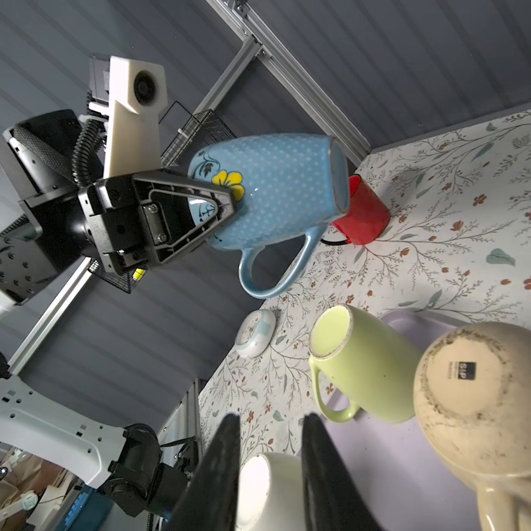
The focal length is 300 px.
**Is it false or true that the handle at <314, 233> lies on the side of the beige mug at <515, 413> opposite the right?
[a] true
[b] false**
a

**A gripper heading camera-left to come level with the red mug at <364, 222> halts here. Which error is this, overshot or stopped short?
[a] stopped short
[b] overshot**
b

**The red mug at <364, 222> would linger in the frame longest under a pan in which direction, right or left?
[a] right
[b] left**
a

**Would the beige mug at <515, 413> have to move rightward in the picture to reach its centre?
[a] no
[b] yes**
a

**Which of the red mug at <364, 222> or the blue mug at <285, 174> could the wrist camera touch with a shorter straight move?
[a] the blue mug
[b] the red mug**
a

